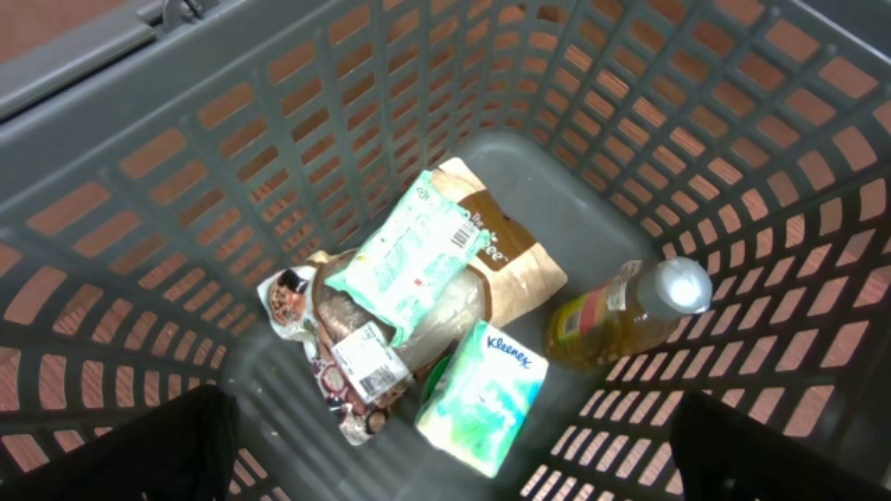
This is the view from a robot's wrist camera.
If horizontal pixel positions are counted from the image's left edge, is the white barcode label at (369, 362)'s value larger or smaller than the gripper's? smaller
Would shifting the white barcode label at (369, 362) to the left, in the camera's view, reduce its clearance from the oil bottle at (607, 326)? no
Suppose the gripper grabbed at its current spot and missed the oil bottle at (607, 326); from the camera's view, was the miss to the left or right of the oil bottle at (607, 326)? left
Which way should the grey basket at (666, 125) slide to reach the nearer side edge of the photo, right or left? right
